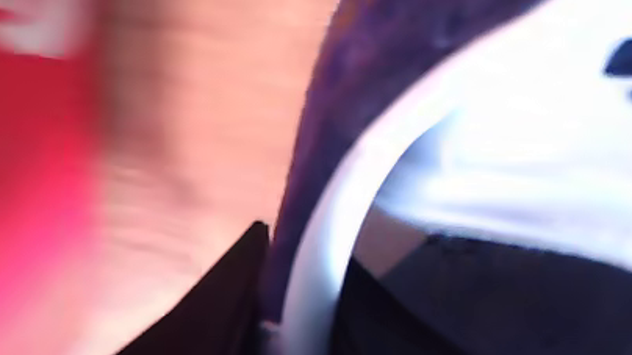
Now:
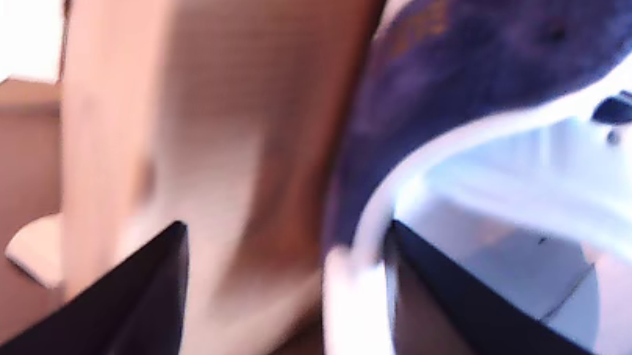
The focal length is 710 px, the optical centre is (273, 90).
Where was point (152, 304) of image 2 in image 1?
on the gripper
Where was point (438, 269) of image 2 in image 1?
on the gripper
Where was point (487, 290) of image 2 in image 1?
on the gripper
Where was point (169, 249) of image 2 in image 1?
on the gripper
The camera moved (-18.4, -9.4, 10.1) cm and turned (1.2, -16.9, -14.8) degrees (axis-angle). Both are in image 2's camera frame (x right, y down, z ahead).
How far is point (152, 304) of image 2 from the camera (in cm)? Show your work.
In image 1: it moves with the camera, so can't triangulate
Depth by eye ≈ 10.4 cm
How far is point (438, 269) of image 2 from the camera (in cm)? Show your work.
In image 1: it moves with the camera, so can't triangulate
Depth by eye ≈ 10.8 cm
